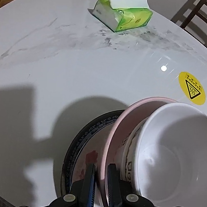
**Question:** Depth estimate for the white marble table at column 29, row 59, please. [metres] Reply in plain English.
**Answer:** Measured from the camera, the white marble table at column 29, row 59 is 0.260 metres away.

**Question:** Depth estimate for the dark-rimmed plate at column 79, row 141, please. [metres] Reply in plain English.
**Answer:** Measured from the camera, the dark-rimmed plate at column 79, row 141 is 0.176 metres away.

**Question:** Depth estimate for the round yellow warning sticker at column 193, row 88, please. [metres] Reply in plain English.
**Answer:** Measured from the camera, the round yellow warning sticker at column 193, row 88 is 0.346 metres away.

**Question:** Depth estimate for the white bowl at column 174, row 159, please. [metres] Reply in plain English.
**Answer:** Measured from the camera, the white bowl at column 174, row 159 is 0.148 metres away.

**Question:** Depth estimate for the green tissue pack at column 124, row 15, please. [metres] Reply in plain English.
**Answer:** Measured from the camera, the green tissue pack at column 124, row 15 is 0.324 metres away.

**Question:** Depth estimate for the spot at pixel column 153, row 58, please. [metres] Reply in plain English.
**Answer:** Measured from the camera, the spot at pixel column 153, row 58 is 0.347 metres away.

